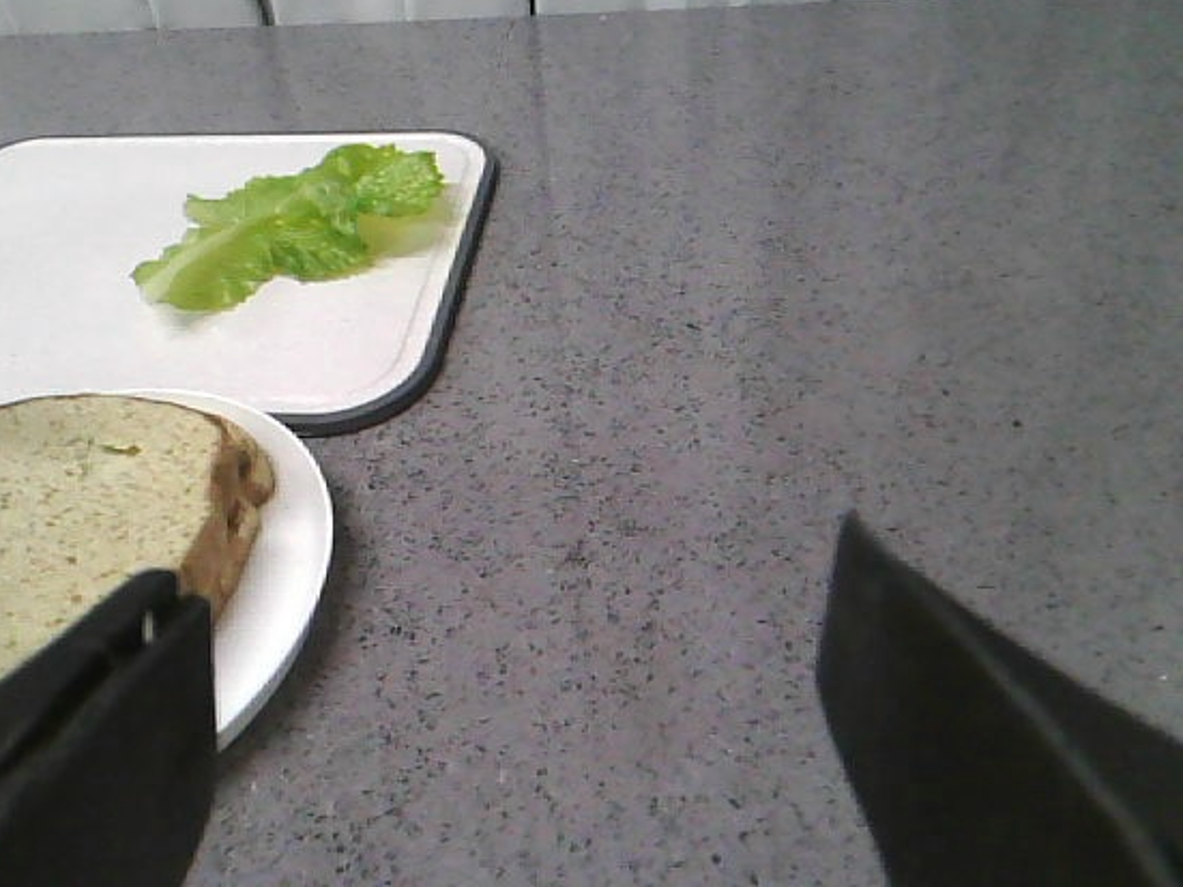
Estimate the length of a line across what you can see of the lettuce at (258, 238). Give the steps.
Actual span ≈ 15.0 cm
Edges: (133, 280), (441, 179)
Span in pixels = √((441 - 133)² + (280 - 179)²) = 324 px
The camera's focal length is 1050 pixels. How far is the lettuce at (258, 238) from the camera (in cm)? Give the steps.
Depth = focal length · actual span / span in pixels = 1050 · 15.0 / 324 = 48.6 cm
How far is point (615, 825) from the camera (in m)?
0.281
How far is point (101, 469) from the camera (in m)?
0.352
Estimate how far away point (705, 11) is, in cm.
71.7
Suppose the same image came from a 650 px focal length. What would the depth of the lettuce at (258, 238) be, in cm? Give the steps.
Depth = focal length · actual span / span in pixels = 650 · 15.0 / 324 = 30.1 cm
